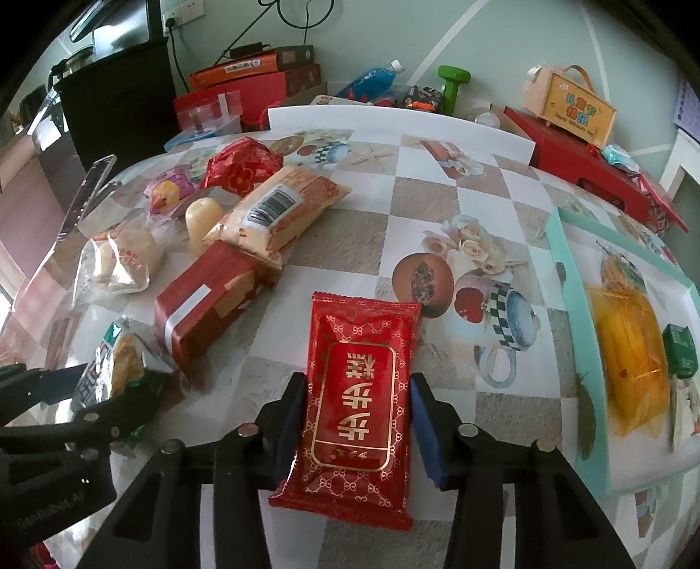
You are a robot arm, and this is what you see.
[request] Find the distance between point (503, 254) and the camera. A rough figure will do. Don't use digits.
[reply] Eighteen centimetres.
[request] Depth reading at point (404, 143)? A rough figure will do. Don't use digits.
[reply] Twenty-seven centimetres.
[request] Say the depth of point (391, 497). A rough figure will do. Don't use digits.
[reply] Nine centimetres.
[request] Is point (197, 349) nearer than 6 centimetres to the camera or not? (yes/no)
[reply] No.
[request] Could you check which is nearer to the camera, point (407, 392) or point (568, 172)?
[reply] Point (407, 392).
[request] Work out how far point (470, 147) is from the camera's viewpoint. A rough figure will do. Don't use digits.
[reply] Twenty-eight centimetres.
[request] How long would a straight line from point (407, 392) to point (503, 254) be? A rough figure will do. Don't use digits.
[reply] Fourteen centimetres.
